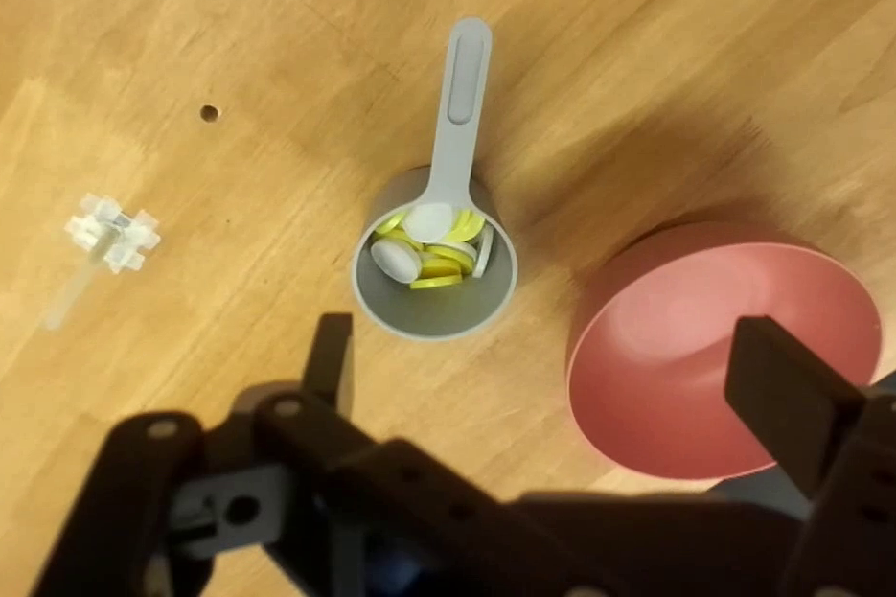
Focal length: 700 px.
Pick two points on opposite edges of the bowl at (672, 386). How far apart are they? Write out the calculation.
True span ~ 16.5 cm
Edges: (592, 445), (820, 253)
Apparent span = sqrt((820 - 592)**2 + (445 - 253)**2) = 298 px
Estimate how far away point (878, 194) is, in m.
0.40
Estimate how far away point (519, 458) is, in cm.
51.6
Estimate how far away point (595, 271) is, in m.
0.43
